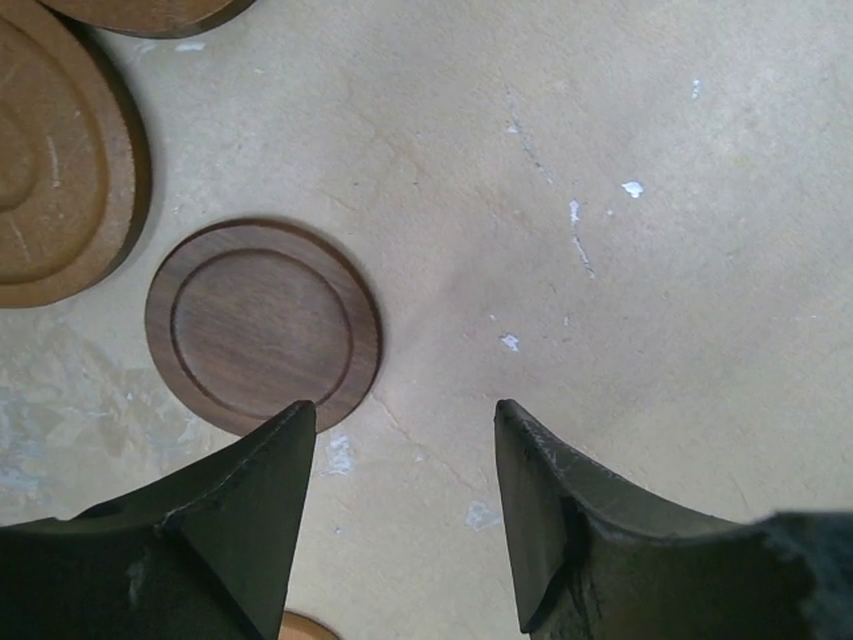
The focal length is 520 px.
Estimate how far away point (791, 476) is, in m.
0.225
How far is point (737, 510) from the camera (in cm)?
23.2
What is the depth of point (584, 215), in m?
0.186
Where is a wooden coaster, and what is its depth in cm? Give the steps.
Position in the image: (261, 319)
Edge pixels: (147, 330), (379, 322)
Size in the image = sqrt((379 - 147)^2 + (330 - 322)^2) = 232 px
Actual size: about 8.8 cm
Depth = focal length * actual size / size in the image = 520 * 8.8 / 232 = 19.7 cm
